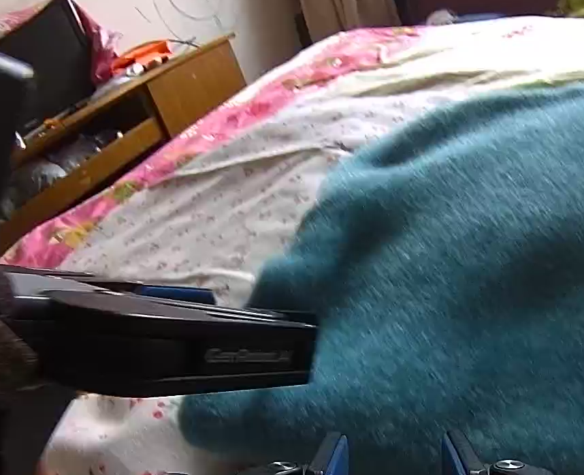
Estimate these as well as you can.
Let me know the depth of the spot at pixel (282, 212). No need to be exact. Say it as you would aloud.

Forty-three centimetres.

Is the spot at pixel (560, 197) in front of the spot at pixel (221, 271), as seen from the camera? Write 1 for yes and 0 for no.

1

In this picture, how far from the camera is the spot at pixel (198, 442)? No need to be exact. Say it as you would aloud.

Twenty-one centimetres.

